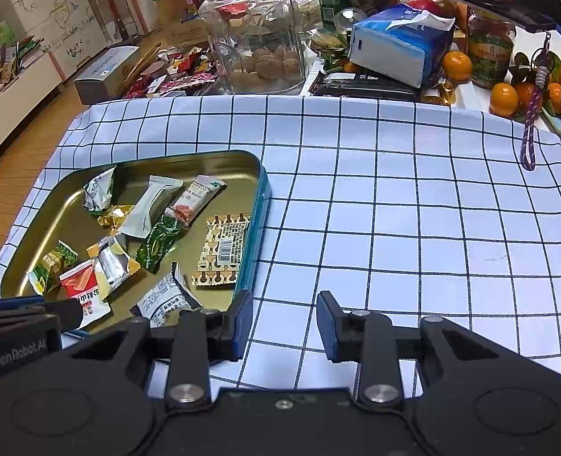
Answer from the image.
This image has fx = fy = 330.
Estimate depth: pixel (432, 132). In centimeters, please.
32.0 cm

What's the depth to the tablecloth at (412, 214), in centimeters?
28.1 cm

What's the distance from my viewpoint to pixel (81, 188), in centimeters?
40.0 cm

